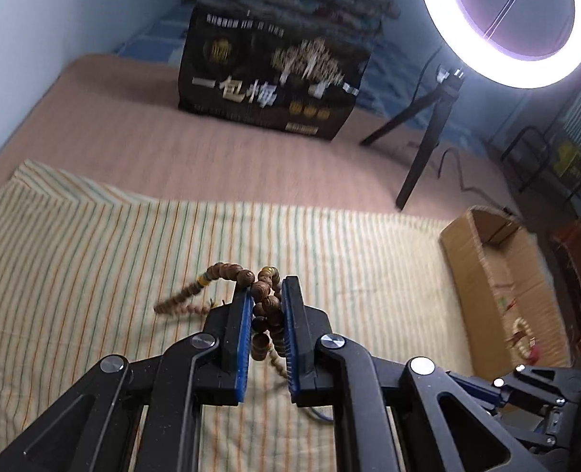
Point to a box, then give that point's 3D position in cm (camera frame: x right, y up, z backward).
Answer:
[499, 262], at (33.5, -4.9, -38.5)

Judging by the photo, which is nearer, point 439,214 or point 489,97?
point 439,214

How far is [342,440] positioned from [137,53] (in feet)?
2.12

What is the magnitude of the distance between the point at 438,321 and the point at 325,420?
170mm

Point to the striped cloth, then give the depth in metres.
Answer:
(73, 271), 0.193 metres

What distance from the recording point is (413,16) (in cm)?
115.7

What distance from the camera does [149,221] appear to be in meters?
0.25

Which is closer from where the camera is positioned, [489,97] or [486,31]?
[486,31]

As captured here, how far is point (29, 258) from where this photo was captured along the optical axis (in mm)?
178

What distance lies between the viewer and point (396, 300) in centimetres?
29.2

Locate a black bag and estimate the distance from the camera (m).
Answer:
(272, 87), 0.341 m

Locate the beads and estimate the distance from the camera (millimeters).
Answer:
(263,296), 113 millimeters

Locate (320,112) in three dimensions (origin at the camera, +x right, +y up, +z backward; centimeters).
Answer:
(4.2, 16.4, -36.9)

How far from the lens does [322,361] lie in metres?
0.08

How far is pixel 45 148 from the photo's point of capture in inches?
9.49

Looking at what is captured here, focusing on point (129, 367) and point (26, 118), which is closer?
point (129, 367)

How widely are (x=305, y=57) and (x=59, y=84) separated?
14.41 inches

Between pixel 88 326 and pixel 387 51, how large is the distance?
1.34 metres

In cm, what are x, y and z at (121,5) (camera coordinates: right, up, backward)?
(-33.8, 46.8, -38.6)

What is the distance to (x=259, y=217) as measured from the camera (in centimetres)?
29.2

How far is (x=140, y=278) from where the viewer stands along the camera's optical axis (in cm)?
21.6
